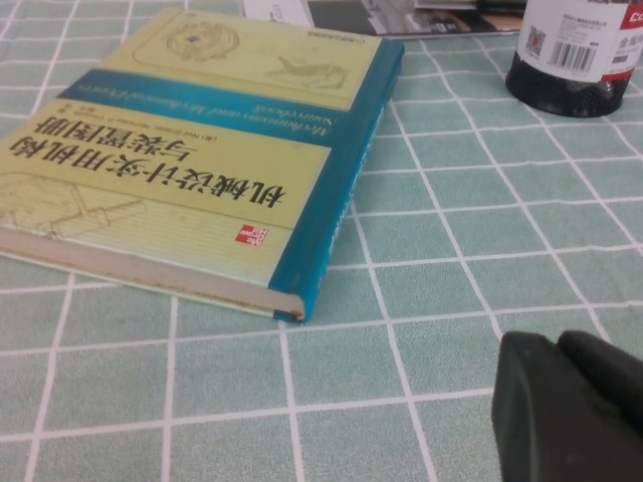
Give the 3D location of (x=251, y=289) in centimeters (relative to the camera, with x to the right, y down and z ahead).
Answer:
(-2.9, 1.9, 27.6)

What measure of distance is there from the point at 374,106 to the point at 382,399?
0.677ft

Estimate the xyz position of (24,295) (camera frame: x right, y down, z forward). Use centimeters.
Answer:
(-13.7, 2.2, 29.0)

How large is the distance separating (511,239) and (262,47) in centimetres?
23.1

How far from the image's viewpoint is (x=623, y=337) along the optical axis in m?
0.28

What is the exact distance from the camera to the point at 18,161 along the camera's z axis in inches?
13.02

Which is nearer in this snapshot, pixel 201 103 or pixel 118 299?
pixel 118 299

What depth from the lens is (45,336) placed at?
0.892 ft

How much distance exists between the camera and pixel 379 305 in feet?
0.96

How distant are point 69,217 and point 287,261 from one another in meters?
0.11

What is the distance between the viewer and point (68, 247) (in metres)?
0.29

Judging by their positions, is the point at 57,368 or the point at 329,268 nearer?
the point at 57,368

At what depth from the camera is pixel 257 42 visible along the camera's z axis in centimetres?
45.0

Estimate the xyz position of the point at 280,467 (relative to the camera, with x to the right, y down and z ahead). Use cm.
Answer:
(-1.3, 8.2, 22.9)

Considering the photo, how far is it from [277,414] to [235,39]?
30.4 centimetres

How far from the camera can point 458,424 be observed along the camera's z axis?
246 mm

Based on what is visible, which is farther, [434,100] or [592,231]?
[434,100]

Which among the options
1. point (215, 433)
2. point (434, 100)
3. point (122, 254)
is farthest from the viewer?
point (434, 100)

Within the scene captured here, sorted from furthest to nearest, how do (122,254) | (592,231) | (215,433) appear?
(592,231), (122,254), (215,433)

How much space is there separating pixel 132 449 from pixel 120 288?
0.289ft

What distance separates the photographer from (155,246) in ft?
0.94

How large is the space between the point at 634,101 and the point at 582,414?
0.45 metres

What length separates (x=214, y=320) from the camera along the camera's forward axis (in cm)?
28.2
